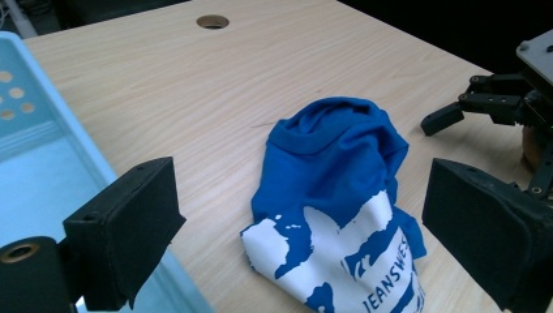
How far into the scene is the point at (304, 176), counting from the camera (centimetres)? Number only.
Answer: 23.0
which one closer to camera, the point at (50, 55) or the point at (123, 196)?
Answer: point at (123, 196)
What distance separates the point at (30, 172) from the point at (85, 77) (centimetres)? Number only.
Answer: 13.7
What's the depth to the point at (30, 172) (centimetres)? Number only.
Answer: 23.1
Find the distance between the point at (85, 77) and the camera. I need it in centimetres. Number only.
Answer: 31.9
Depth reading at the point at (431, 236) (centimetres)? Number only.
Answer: 22.9
